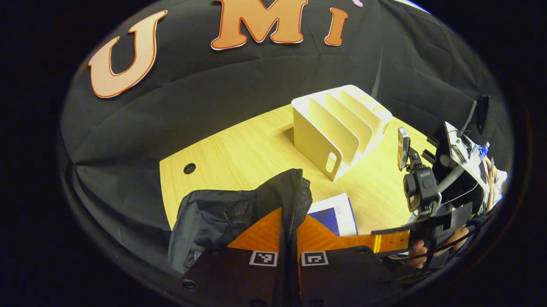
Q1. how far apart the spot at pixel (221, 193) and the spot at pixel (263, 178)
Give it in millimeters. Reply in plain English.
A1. The vector from the spot at pixel (221, 193) to the spot at pixel (263, 178) has a length of 150 mm.

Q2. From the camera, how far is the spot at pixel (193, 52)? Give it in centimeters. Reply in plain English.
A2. The z-distance from the camera to the spot at pixel (193, 52) is 31.5 cm.

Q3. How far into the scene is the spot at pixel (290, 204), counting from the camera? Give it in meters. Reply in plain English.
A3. From the viewpoint of this photo, the spot at pixel (290, 204) is 0.127 m away.

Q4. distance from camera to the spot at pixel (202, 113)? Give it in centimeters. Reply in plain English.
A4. The distance between the lens and the spot at pixel (202, 113) is 52.2 cm.

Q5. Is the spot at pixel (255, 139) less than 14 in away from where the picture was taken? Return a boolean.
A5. False

